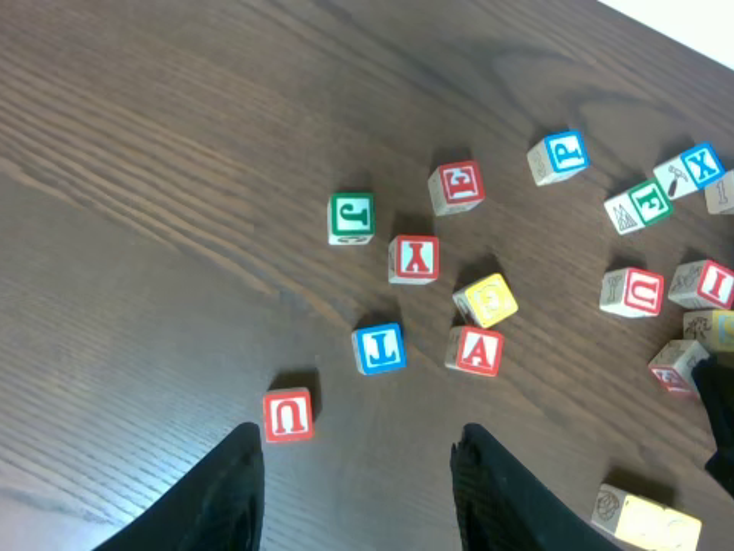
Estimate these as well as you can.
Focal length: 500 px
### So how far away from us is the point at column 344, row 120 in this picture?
38.6 cm

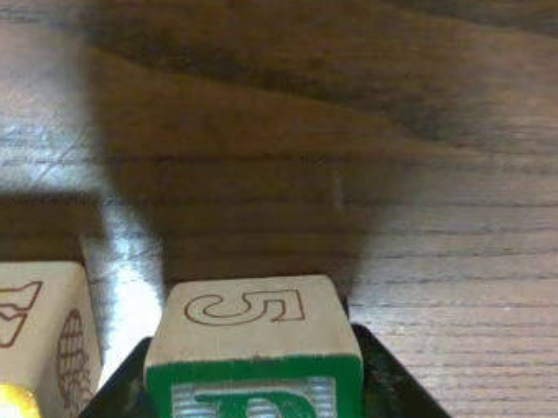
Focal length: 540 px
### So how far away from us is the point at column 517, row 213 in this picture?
10.1 cm

